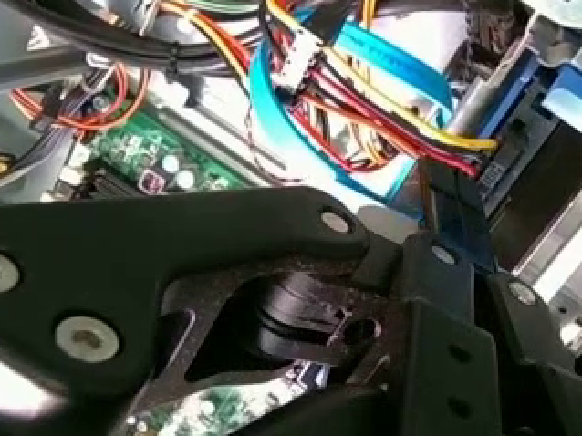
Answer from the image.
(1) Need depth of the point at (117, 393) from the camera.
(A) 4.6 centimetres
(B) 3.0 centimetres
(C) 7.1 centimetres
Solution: C
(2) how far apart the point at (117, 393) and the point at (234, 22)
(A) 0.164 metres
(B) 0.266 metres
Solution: B
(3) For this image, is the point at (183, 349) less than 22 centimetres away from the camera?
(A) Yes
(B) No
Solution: A
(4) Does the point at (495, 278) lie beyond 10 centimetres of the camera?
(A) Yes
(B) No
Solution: A
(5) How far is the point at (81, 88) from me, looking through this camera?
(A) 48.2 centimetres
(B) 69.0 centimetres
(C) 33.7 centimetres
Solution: C
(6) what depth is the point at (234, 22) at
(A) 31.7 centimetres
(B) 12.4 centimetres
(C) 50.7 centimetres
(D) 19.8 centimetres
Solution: A
